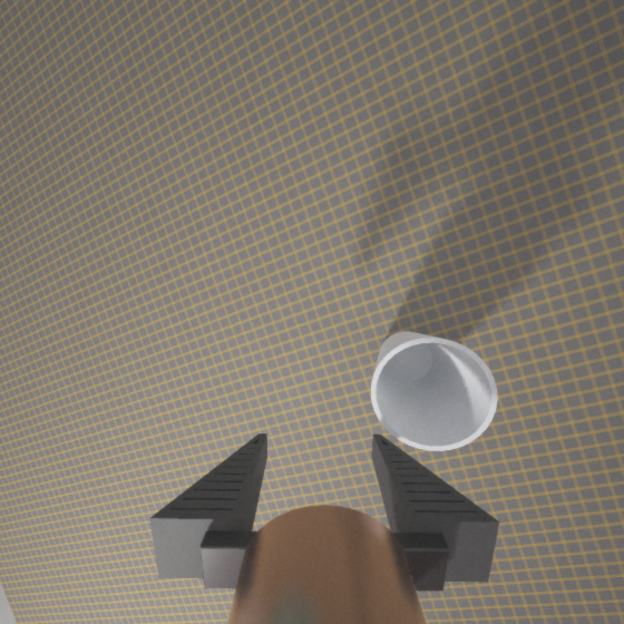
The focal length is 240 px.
to point at the cup how must the gripper move in left right and up down 0.094 m to the right and 0.008 m up
Work out how far the gripper fingertips are from point (x=311, y=56). about 0.324 m
If I want the jaws centered on point (x=379, y=228) vertically in the wrist view, how far up or down do I go? 0.143 m up
What forward advance puts the fingertips level with the cup? about 0.051 m
How far from the tips of my gripper is point (x=530, y=445)? about 0.202 m
In the photo, does point (x=379, y=228) appear to the left of the hand? True or false? false
